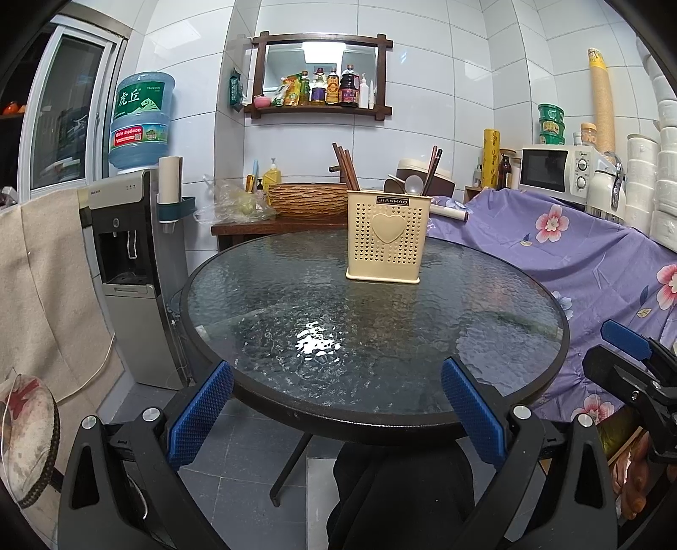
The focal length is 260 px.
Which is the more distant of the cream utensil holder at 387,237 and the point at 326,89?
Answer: the point at 326,89
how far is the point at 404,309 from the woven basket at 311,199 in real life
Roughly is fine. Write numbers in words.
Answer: seventy centimetres
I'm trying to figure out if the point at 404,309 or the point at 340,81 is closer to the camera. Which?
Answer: the point at 404,309
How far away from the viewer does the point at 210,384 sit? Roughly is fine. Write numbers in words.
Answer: nine centimetres
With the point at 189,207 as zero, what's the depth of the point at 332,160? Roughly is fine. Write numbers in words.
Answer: forty-three centimetres
